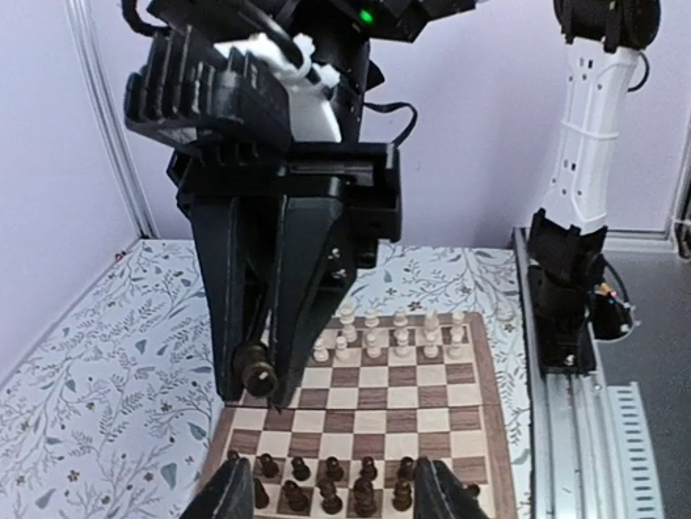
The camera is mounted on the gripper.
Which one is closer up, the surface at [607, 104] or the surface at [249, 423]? surface at [607, 104]
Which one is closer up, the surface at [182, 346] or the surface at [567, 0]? surface at [567, 0]
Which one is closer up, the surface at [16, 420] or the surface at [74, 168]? surface at [16, 420]
